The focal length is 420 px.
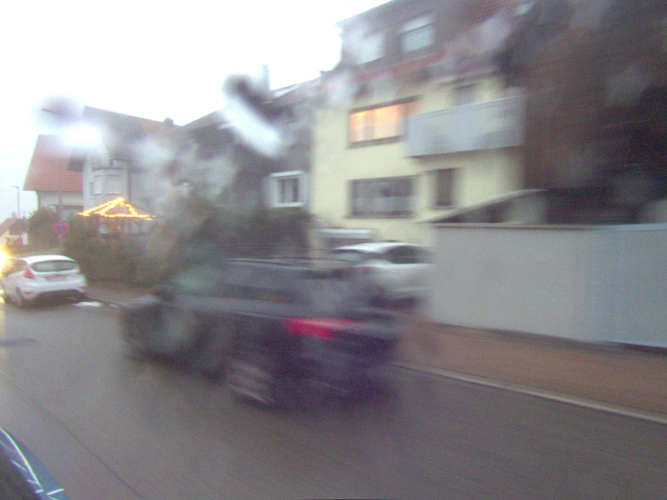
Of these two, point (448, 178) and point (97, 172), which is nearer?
point (448, 178)

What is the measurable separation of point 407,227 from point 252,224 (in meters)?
5.24

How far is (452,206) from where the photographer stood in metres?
11.4

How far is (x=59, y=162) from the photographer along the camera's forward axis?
43.0 metres

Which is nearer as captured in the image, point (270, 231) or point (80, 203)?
point (270, 231)

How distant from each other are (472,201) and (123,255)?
1249 cm

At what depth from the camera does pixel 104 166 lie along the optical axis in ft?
106

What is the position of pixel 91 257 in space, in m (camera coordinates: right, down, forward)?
(-10.24, 0.32, 18.15)

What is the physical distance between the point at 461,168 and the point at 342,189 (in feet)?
18.0

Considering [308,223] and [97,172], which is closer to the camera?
[308,223]

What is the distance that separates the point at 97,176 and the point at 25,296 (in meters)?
21.3

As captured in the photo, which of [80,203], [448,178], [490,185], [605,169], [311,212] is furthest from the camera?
[80,203]

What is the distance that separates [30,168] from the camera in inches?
1644

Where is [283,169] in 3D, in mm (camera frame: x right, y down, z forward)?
(-2068, -3282, 17514)

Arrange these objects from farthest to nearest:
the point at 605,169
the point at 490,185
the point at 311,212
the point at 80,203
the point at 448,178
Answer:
the point at 80,203, the point at 311,212, the point at 448,178, the point at 490,185, the point at 605,169

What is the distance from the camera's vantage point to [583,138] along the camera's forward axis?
19.7 feet

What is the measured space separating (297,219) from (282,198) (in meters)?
2.84

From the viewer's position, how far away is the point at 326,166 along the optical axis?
16.1 m

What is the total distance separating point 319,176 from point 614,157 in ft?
38.2

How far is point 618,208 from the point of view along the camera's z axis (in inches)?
394

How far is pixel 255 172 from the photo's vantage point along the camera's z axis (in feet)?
60.2

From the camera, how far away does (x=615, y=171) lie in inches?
225

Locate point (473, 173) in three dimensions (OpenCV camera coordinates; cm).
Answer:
(372, -197, 1084)
